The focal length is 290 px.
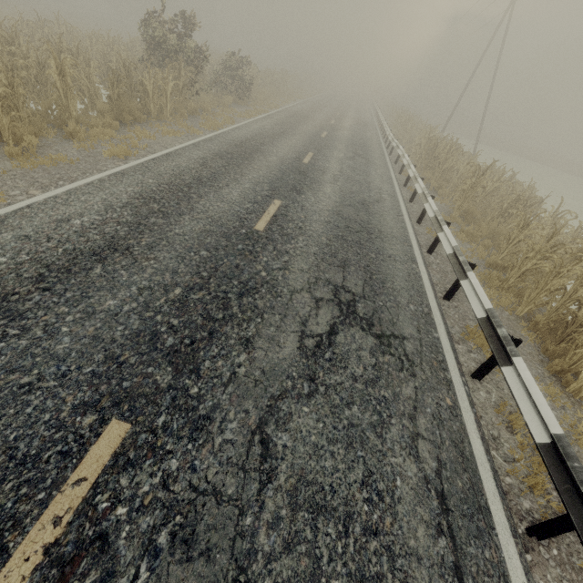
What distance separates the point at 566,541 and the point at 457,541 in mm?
1439

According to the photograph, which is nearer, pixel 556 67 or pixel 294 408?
pixel 294 408

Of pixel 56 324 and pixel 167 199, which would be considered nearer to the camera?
pixel 56 324

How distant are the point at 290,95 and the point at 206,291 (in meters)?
32.1

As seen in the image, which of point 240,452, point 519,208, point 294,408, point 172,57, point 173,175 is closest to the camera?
point 240,452

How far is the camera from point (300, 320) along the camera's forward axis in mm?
4098

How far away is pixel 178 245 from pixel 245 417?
3081 millimetres

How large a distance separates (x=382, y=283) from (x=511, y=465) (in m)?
3.13

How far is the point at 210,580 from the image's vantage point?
195cm

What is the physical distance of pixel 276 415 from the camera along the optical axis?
2939 millimetres

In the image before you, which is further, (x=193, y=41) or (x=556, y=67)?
(x=556, y=67)

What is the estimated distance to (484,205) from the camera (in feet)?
41.8

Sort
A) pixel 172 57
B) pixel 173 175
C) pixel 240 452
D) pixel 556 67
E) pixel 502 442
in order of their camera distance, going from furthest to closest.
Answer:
pixel 556 67 → pixel 172 57 → pixel 173 175 → pixel 502 442 → pixel 240 452

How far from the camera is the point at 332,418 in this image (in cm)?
309

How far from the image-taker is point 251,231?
566cm

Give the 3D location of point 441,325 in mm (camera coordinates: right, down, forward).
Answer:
(2586, 590, 5031)

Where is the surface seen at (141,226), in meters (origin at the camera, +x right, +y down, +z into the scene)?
(-2.54, -1.11, 4.95)

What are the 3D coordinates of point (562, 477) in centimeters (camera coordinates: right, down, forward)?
(240, 165, 258)

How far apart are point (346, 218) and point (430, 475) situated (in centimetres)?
587

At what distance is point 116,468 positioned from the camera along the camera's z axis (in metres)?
2.27

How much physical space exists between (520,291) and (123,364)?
8.13 meters
